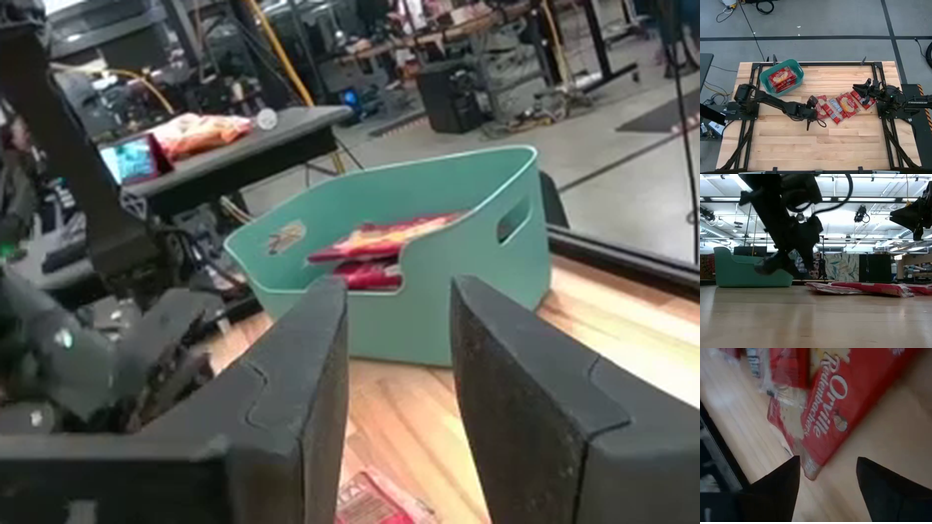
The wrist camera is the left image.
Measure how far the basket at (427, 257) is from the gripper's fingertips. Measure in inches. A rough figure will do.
14 inches
